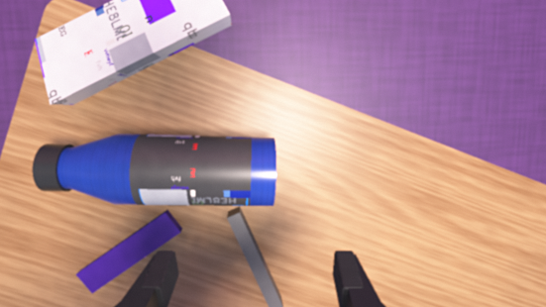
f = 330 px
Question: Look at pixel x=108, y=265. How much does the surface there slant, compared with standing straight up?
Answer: 90 deg

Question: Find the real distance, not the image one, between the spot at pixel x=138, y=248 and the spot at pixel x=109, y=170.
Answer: 0.07 m

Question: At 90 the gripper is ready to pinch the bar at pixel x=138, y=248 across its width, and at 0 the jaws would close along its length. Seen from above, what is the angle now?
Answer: 34 deg

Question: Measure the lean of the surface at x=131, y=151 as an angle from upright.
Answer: 50 deg

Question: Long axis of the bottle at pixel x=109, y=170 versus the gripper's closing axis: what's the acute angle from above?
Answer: 3 deg

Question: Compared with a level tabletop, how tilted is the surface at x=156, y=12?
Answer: 30 deg

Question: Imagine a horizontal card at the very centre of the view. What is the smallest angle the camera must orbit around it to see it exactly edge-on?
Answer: 81 deg

